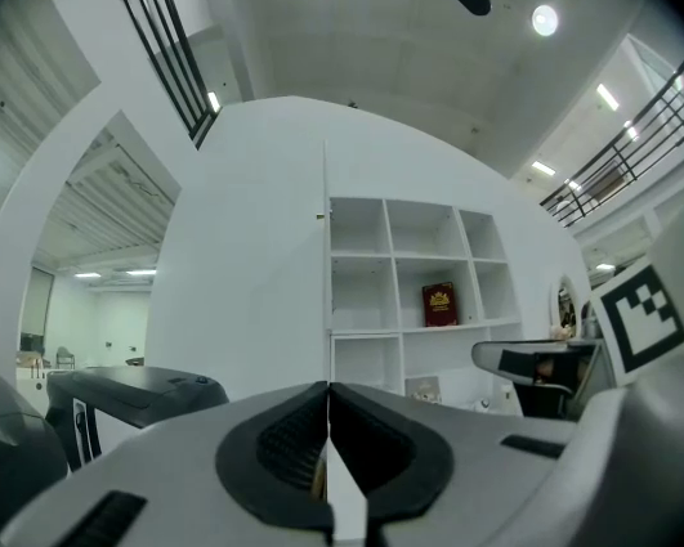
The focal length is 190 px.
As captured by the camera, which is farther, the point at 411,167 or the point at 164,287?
the point at 411,167

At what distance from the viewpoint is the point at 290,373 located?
0.875 metres

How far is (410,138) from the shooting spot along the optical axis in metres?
1.604

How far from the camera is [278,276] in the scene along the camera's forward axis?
1.044 metres

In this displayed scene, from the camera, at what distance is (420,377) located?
35.39 inches

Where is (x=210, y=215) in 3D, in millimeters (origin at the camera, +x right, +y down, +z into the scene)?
(-892, -413, 1150)

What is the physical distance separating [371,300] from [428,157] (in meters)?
1.401

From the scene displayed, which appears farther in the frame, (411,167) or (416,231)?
(411,167)

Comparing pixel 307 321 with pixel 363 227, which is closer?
pixel 307 321

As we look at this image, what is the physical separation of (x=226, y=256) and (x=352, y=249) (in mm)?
755

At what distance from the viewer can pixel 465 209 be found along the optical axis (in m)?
1.007

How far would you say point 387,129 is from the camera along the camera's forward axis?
5.312 feet

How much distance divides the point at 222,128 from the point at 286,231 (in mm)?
1550

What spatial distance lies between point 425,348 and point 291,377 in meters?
0.722

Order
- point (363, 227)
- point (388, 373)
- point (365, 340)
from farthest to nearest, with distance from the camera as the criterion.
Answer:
point (363, 227), point (365, 340), point (388, 373)

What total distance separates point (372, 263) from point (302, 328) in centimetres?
48.6

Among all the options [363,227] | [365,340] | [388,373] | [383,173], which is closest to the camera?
[388,373]

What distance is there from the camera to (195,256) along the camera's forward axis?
40.96 inches

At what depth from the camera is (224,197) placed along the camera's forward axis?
1.208 m

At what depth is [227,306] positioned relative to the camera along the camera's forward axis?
0.957 meters

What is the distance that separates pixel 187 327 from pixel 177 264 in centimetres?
43.3

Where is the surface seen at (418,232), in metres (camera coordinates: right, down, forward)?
(0.482, -0.264, 1.196)

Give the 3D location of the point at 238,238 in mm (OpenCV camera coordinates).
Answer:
(-632, -222, 1102)
